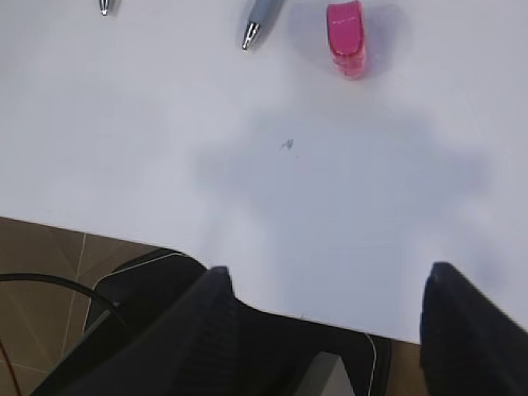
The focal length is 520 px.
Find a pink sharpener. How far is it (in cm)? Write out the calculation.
Position in the image: (345, 17)
Edges: (342, 4), (352, 77)
Size in the image = √((352 − 342)² + (77 − 4)²) = 74 px
Actual size ≈ 4.0 cm
Distance = focal length × actual size / size in the image = 520 × 4.0 / 74 = 28.1 cm
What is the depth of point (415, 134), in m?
0.297
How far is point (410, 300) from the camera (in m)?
0.289
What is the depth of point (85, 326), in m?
1.097
